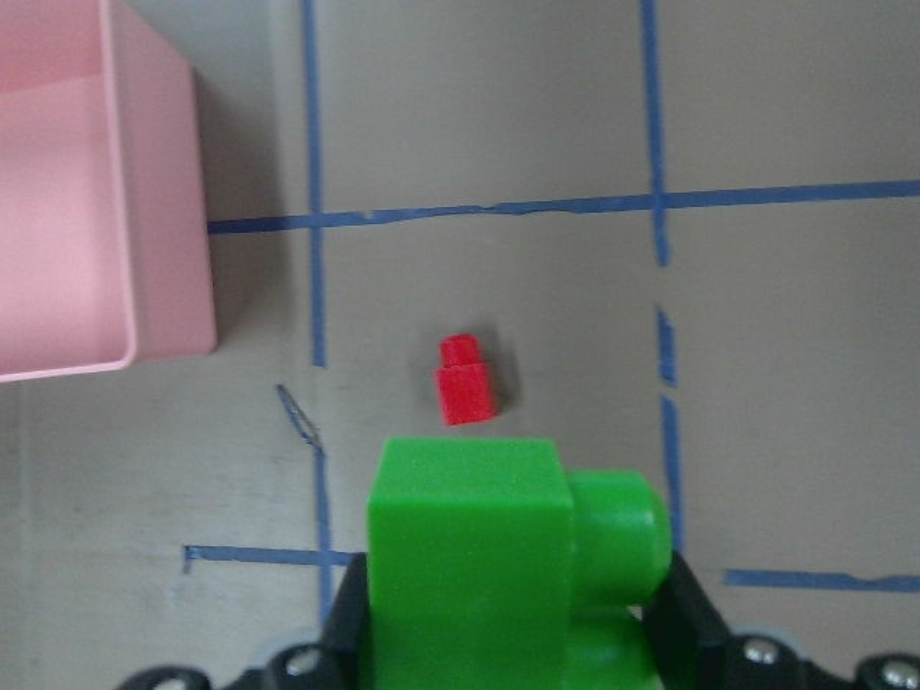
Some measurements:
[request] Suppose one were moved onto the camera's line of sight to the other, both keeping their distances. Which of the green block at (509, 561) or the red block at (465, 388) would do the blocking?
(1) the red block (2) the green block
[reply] (2)
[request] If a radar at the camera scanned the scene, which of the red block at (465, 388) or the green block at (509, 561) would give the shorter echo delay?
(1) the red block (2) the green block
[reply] (2)
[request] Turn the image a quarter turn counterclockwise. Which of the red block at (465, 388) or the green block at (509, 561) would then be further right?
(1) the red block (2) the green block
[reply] (2)
